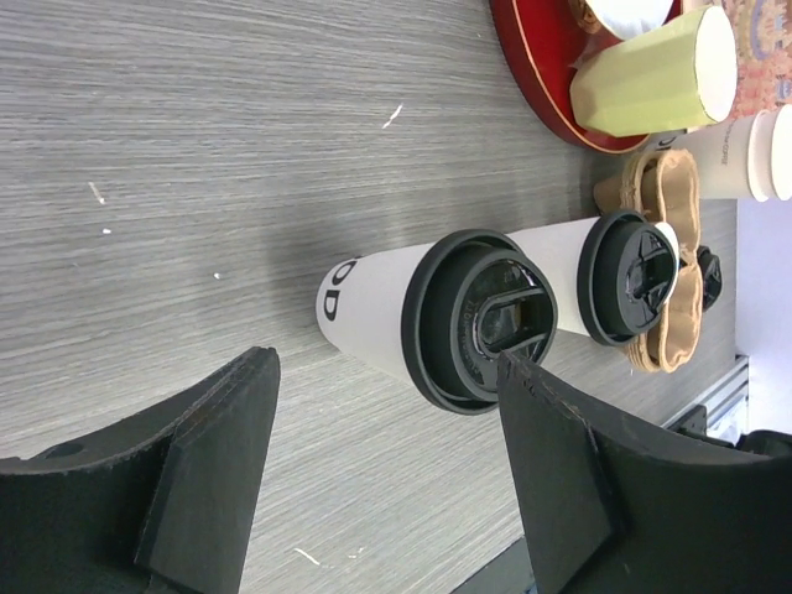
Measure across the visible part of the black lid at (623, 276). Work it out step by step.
Real size ≈ 8.1 cm
Endpoints: (600, 342), (644, 219)
Size in the image = √((644 − 600)² + (342 − 219)²) = 131 px
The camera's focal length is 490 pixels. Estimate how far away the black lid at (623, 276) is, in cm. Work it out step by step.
Distance = focal length × real size ÷ size in the image = 490 × 8.1 ÷ 131 = 30.3 cm
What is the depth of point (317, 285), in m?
0.300
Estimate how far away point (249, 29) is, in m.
0.263
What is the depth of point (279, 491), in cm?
29.3
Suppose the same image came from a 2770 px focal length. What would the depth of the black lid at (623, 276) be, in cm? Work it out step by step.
Distance = focal length × real size ÷ size in the image = 2770 × 8.1 ÷ 131 = 171.3 cm
